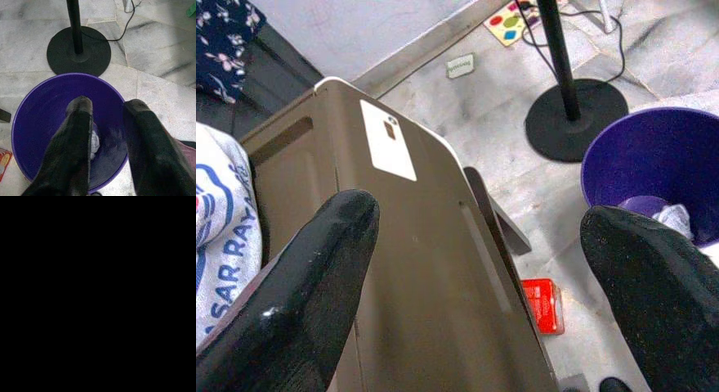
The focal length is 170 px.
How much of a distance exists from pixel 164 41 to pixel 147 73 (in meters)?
0.194

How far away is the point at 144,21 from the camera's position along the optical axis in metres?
0.805

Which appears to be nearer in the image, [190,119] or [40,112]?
[40,112]

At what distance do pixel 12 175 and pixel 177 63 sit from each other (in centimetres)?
82.2

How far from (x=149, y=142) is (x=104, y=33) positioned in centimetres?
77.5

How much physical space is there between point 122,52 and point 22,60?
45.1 centimetres

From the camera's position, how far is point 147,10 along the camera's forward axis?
2.712 ft

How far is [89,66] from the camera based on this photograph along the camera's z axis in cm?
70.4

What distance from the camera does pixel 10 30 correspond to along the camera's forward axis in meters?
0.764

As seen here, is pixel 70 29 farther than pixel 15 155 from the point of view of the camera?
Yes

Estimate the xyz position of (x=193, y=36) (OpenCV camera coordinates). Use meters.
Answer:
(0.460, -0.297, 0.803)

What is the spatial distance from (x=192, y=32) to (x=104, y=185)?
82.1 cm

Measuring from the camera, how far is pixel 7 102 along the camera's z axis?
2.197 ft

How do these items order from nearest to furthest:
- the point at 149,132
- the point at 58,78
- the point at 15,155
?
the point at 149,132 < the point at 15,155 < the point at 58,78

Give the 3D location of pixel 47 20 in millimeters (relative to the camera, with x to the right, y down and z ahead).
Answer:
(-245, -375, 788)

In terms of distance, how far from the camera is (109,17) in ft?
2.616

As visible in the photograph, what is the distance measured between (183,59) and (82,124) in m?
0.823

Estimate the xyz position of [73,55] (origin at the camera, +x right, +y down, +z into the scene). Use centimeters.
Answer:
(-10.6, -18.5, 71.4)

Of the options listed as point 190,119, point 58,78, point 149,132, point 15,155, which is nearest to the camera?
point 149,132

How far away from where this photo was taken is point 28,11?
0.798 metres

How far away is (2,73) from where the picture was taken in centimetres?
70.4

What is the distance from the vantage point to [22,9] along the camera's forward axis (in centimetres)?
79.9
